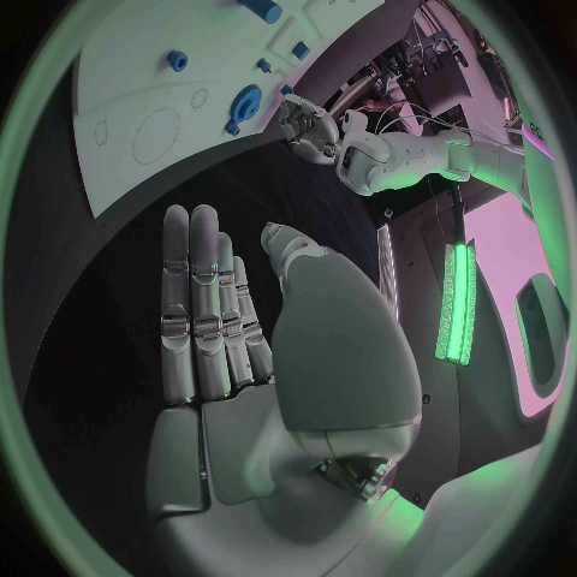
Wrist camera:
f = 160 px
In three-dimensional space, how far apart are point [231, 132] and point [380, 256]?
=> around 2.633 m
Less than 0.081 m between the lens and point [161, 135]? (yes/no)
=> no
Estimate depth: point [188, 137].
=> around 0.168 m
Report the depth value at point [231, 132].
=> around 0.226 m
Is the camera closer to point [406, 266] than to point [380, 256]? (yes/no)
=> yes
